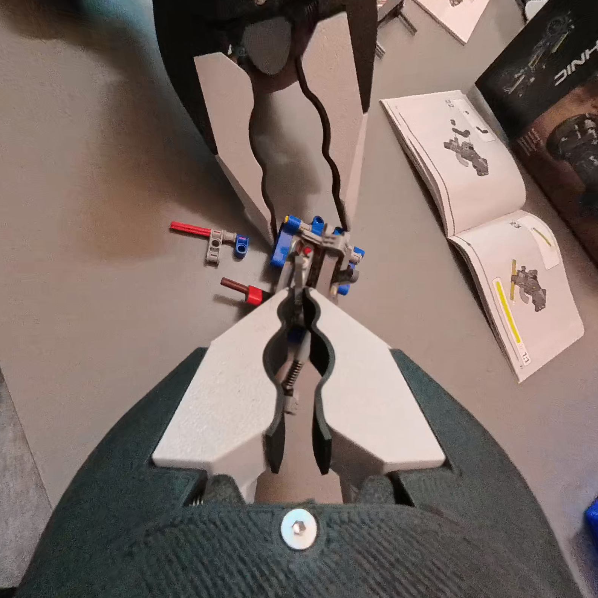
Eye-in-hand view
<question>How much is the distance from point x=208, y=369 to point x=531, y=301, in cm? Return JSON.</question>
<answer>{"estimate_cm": 29.4}</answer>
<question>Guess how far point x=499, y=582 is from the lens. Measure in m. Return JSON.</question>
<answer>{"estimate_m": 0.041}</answer>
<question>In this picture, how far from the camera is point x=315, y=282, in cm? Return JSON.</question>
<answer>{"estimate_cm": 17.9}</answer>
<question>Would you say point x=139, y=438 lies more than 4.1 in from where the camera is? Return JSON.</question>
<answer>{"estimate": false}</answer>
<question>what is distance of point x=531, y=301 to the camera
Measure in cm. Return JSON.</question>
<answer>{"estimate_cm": 26.7}</answer>
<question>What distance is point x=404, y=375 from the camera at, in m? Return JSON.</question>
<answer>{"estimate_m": 0.084}</answer>
